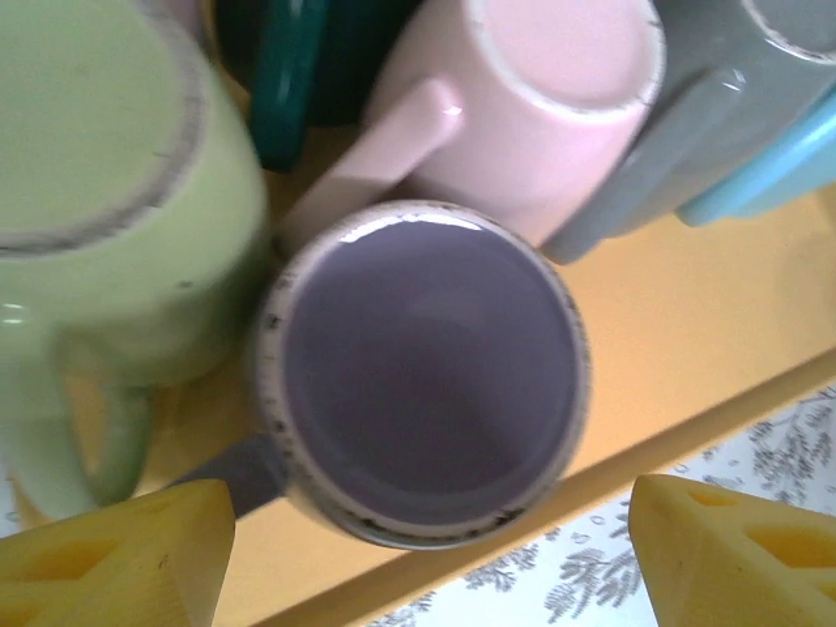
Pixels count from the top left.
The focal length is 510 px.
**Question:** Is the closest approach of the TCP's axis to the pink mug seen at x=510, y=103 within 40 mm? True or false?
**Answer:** false

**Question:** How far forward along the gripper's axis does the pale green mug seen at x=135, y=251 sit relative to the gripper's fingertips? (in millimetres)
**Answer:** 12 mm

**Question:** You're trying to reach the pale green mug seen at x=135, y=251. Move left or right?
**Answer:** left

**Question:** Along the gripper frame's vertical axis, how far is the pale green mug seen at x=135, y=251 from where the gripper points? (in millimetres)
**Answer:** up: 44 mm

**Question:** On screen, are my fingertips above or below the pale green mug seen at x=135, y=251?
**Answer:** below

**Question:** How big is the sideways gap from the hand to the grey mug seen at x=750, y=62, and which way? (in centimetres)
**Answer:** right: 8.8 cm

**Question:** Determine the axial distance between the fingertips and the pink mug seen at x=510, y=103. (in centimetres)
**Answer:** 4.9 cm

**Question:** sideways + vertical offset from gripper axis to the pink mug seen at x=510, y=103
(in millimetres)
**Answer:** right: 17 mm, then up: 65 mm

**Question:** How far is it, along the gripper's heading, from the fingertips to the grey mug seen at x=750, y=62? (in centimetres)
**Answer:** 8.5 cm

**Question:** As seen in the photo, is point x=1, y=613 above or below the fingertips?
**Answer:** below

